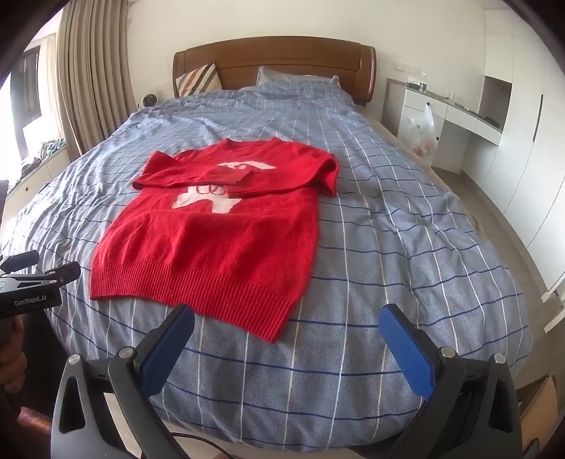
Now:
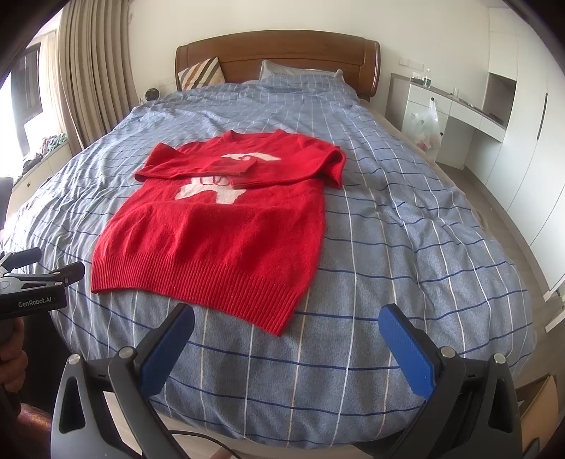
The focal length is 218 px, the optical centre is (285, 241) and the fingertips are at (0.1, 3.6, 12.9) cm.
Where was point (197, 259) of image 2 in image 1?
[193, 268]
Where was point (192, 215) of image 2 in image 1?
[188, 224]
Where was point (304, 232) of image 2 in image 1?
[298, 241]
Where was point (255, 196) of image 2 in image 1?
[250, 205]
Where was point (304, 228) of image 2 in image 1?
[298, 236]
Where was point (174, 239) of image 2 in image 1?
[171, 248]
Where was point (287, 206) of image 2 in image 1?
[281, 215]
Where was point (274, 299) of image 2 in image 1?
[268, 307]
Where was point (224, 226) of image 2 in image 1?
[220, 234]
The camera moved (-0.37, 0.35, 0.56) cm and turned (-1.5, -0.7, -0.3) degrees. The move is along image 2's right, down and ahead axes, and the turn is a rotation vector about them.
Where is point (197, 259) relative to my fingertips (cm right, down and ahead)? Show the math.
Match in image 1: (193, 268)
Lens distortion: small
Corrected for the turn = (193, 268) rotated by (1.5, 0.7, 0.3) degrees = (196, 262)
Disparity in y = 262 - 259 = 3 px, too small to triangulate
Estimated depth ≈ 22.6 cm
Right of the camera ≈ -9.7 cm
Down from the camera ≈ 2.0 cm
From the fingertips = (right, down, depth) - fingertips = (-9.7, 2.0, 22.6) - (0.1, 3.6, 12.9) = (-9.8, -1.6, 9.7) cm
Between the fingers? no
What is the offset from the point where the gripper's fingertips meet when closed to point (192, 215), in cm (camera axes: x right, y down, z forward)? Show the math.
Match in image 1: (188, 224)
Lens distortion: small
Corrected for the turn = (188, 224) rotated by (1.5, 0.7, 0.3) degrees = (191, 218)
Disparity in y = 218 - 215 = 3 px, too small to triangulate
Estimated depth ≈ 25.1 cm
Right of the camera ≈ -11.5 cm
Down from the camera ≈ -3.3 cm
From the fingertips = (right, down, depth) - fingertips = (-11.5, -3.3, 25.1) - (0.1, 3.6, 12.9) = (-11.6, -6.9, 12.2) cm
Between the fingers? no
